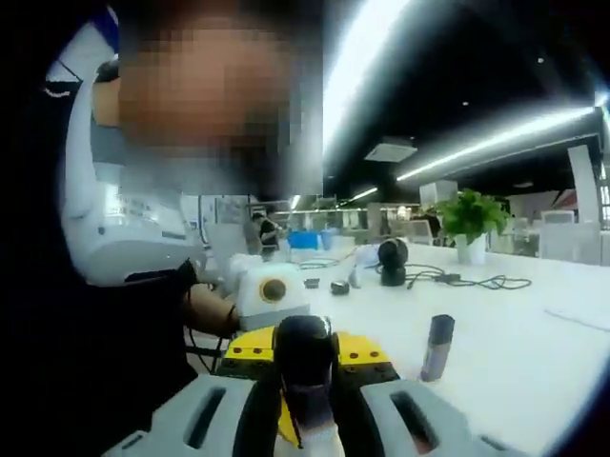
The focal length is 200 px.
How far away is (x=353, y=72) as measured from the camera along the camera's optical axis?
1.685 m

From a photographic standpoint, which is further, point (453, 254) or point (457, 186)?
point (457, 186)

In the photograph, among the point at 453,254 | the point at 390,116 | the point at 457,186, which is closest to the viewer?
the point at 453,254

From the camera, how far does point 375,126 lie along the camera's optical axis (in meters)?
2.991

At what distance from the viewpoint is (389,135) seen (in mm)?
3244

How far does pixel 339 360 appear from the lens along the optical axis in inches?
2.90

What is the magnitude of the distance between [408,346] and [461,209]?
25.30 inches

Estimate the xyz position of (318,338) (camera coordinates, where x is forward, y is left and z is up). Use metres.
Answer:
(0.090, -0.002, -0.051)

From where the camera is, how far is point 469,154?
3003 millimetres

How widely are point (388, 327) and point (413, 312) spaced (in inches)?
3.22

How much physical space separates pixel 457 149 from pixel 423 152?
0.805 metres

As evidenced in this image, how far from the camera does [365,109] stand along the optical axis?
8.308 ft

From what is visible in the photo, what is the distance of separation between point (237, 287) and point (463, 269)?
2.501ft

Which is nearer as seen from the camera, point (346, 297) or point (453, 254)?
point (346, 297)

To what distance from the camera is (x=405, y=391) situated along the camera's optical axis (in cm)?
4.7

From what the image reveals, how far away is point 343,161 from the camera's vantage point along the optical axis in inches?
179.36

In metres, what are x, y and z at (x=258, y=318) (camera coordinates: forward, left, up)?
(0.170, 0.051, -0.076)

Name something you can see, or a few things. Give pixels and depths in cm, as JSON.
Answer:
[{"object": "bottle", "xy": [305, 367], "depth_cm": 8.7}]
